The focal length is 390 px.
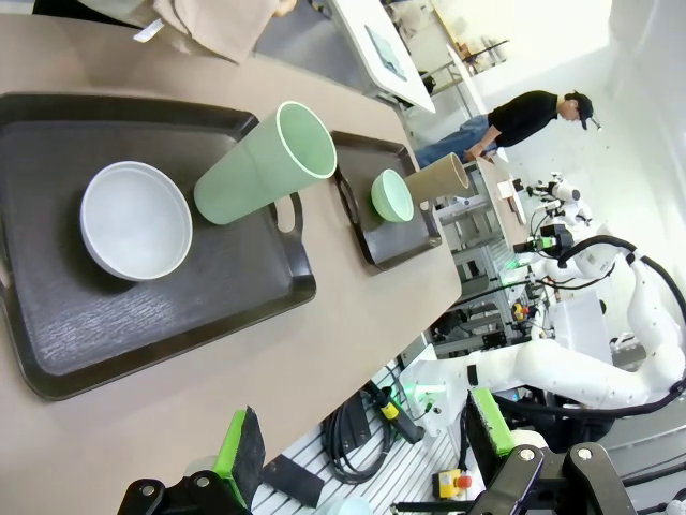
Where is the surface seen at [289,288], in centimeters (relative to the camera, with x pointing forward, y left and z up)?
(58.0, 6.9, -3.3)

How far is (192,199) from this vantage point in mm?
460

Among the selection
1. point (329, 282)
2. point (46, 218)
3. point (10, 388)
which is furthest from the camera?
point (329, 282)

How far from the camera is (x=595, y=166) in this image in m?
3.580

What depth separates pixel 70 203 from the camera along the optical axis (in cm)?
31.8

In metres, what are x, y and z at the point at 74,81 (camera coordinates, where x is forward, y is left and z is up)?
(0.338, 0.299, 0.211)

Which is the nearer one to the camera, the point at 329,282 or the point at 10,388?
the point at 10,388

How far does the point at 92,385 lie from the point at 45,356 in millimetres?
50

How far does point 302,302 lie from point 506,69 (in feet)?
14.334

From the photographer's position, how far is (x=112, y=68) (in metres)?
0.390

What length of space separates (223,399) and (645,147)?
15.692 feet

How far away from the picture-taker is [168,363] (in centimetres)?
37.3

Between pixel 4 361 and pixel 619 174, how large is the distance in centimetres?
484.5

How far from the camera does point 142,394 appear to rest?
33.5 centimetres

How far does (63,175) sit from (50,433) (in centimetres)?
24.6

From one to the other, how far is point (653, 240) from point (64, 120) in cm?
497.1

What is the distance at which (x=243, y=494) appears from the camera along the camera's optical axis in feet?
0.331

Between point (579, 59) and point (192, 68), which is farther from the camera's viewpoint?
point (579, 59)

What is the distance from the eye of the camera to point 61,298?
0.948 ft

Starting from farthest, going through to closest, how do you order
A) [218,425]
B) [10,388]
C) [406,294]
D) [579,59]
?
1. [579,59]
2. [406,294]
3. [218,425]
4. [10,388]

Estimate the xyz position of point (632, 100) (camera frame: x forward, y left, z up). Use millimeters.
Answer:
(3141, -3308, 1842)

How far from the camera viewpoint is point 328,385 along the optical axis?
1.992ft

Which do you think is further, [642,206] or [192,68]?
[642,206]
